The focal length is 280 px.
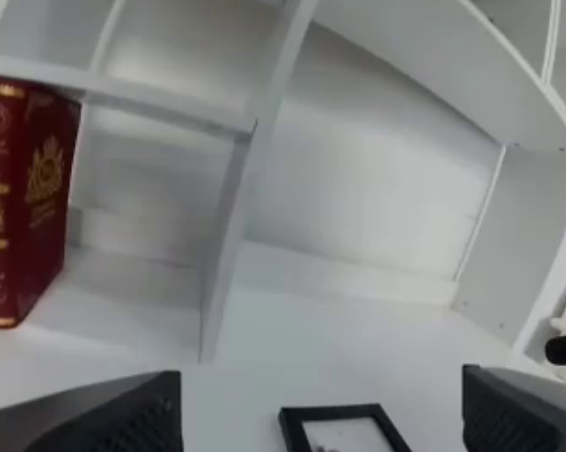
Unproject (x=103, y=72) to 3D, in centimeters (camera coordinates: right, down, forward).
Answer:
(-32.9, -27.7, 43.6)

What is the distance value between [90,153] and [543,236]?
987 mm

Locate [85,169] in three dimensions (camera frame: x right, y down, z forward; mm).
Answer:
(-369, -106, 470)

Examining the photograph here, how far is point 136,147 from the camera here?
0.49m

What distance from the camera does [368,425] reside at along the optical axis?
22.6 cm

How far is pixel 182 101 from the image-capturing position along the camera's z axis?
0.21 metres

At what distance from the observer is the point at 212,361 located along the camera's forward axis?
27.8 centimetres

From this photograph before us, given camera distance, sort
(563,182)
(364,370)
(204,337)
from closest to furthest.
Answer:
(204,337) < (364,370) < (563,182)

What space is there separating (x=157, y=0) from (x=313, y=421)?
2.221 ft

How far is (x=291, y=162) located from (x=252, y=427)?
458mm

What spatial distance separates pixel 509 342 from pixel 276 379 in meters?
0.62

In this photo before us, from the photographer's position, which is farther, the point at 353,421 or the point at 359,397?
the point at 359,397

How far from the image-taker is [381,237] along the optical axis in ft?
2.08

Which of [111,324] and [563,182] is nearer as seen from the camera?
[111,324]

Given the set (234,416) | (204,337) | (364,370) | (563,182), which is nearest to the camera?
(234,416)

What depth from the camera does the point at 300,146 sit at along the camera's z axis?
0.55 meters

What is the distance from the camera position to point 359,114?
0.55 metres

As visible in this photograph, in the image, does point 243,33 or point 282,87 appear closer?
point 282,87

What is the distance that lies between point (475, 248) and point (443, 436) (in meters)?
0.61

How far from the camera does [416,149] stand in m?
0.60

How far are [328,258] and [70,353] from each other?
0.45 metres

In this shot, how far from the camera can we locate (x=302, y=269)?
1.783ft

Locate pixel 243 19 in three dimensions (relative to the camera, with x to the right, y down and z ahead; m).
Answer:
(-0.083, -0.388, 0.460)
